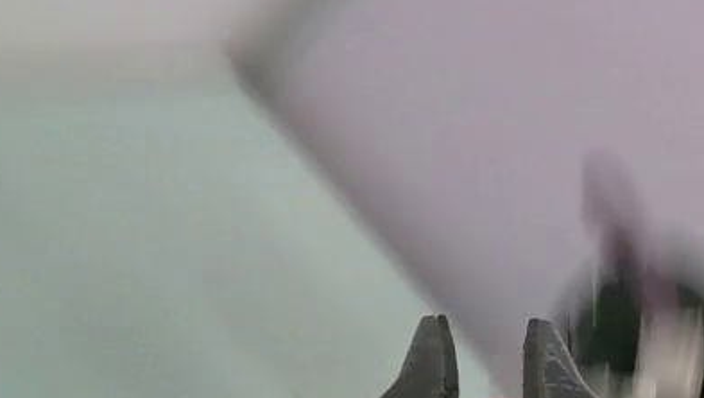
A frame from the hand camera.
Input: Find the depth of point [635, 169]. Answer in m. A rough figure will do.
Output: 0.74 meters.
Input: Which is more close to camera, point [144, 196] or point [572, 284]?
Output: Point [144, 196].
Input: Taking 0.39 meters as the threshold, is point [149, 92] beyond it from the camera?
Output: Yes.
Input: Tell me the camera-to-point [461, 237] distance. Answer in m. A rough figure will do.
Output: 0.84 meters.
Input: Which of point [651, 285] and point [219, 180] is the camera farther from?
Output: Point [219, 180].
